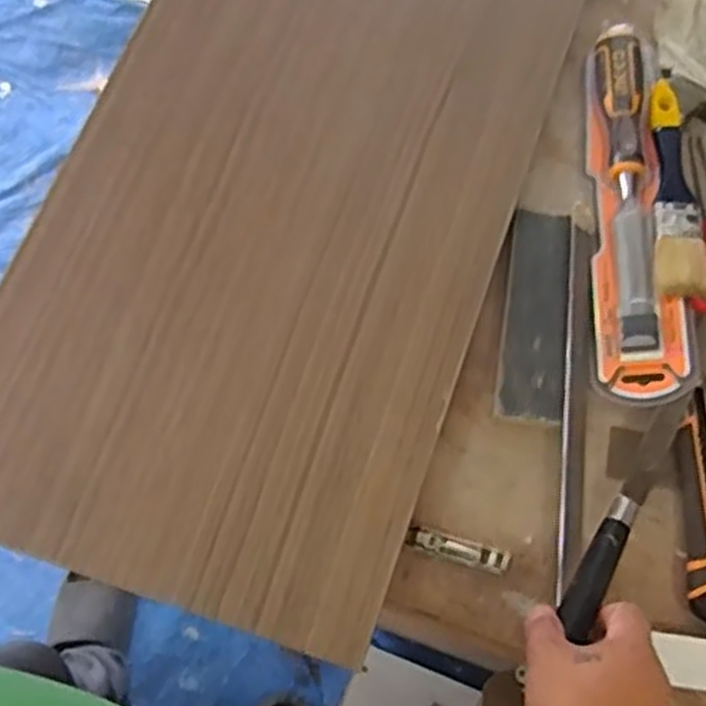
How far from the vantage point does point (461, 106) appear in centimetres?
68.8

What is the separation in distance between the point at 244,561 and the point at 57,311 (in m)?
0.235

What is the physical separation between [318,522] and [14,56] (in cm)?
139.1

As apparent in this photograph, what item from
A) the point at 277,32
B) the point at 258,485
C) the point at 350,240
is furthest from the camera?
the point at 277,32

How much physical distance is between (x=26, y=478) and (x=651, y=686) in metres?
0.427

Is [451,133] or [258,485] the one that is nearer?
[258,485]

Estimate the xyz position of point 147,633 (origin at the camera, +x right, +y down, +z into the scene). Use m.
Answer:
(-0.309, 0.423, 1.262)

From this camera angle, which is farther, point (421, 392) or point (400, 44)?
point (400, 44)

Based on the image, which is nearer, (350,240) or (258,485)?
(258,485)

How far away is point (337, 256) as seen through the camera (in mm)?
644

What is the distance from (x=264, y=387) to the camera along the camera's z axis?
605 mm

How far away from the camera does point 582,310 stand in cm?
65.0

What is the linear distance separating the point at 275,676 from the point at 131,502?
0.788 metres

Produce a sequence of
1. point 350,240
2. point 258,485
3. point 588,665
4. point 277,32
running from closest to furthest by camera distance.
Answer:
point 588,665
point 258,485
point 350,240
point 277,32

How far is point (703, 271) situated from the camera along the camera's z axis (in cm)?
62.6

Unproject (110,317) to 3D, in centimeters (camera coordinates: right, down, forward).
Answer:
(-17.8, -2.5, 63.6)

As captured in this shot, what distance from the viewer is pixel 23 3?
5.412ft

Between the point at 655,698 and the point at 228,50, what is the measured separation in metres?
0.573

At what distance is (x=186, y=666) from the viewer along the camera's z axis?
1.262 m

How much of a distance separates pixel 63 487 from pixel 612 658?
0.376 meters

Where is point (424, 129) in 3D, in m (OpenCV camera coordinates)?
(0.057, -0.175, 0.681)

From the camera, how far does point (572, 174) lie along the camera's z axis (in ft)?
2.323

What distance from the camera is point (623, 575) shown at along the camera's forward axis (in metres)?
0.604
